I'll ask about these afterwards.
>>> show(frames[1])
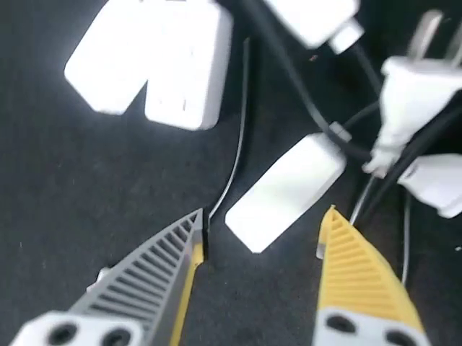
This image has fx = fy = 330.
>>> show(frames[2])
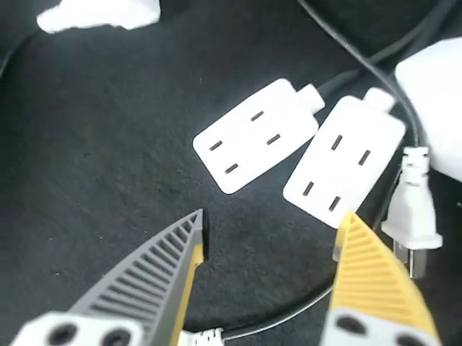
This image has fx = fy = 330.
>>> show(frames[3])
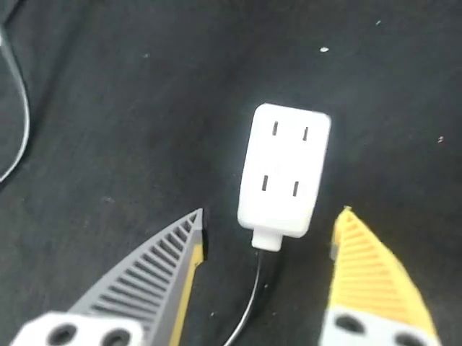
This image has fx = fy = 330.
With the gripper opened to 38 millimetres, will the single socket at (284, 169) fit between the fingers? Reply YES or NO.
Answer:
YES
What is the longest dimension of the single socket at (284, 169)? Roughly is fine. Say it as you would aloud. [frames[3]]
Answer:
Fifty-four millimetres
